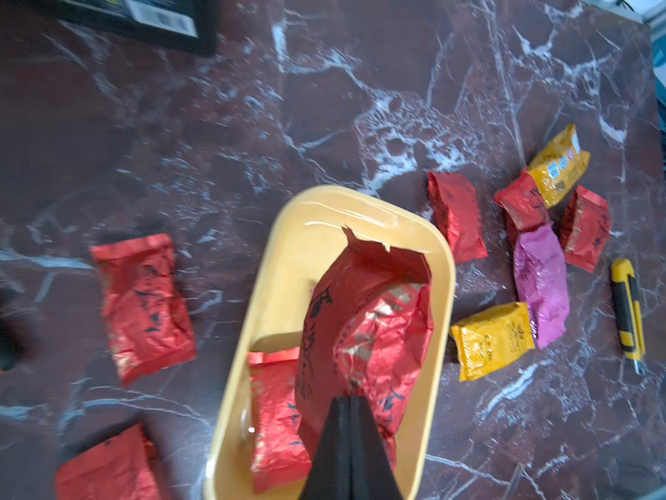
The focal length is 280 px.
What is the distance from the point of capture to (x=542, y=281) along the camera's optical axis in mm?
312

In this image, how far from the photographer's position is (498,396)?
33.0 centimetres

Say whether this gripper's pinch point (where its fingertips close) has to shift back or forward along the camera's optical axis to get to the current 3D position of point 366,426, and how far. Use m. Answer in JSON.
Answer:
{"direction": "back", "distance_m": 0.019}

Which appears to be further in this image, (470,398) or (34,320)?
(470,398)

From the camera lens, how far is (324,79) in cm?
29.5

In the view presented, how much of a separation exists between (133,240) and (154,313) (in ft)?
0.194

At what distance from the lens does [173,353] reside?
0.716ft

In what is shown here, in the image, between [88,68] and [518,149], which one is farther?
[518,149]

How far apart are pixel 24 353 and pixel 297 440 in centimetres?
21.2

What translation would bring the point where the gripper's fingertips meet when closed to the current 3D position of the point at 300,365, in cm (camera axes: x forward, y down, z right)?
(1.9, -0.7, -1.8)

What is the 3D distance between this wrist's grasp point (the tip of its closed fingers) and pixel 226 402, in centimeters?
13.1

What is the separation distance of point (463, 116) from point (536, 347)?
0.294m

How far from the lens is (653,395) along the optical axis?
0.408 metres

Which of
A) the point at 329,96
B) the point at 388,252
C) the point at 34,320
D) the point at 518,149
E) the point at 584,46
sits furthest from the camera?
the point at 584,46

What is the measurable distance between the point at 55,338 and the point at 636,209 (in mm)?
739

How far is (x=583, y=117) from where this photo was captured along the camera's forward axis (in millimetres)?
404

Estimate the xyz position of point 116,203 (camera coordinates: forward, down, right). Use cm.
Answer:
(24.0, -3.6, -17.8)

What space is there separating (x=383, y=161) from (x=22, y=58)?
31.0 cm

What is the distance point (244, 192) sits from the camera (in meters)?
0.267

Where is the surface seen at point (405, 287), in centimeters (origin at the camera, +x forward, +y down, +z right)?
(9.5, 1.2, 2.5)

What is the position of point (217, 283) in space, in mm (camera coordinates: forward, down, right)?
(256, 28, -102)

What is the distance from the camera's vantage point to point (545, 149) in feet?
1.181

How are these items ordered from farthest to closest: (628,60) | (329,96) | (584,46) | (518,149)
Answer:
(628,60)
(584,46)
(518,149)
(329,96)

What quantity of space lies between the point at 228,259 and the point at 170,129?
0.118 metres

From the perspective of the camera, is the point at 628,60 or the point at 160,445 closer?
the point at 160,445

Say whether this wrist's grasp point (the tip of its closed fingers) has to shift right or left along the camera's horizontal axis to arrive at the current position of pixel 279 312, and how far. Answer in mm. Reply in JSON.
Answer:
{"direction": "left", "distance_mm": 54}

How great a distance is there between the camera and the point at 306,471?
231 millimetres
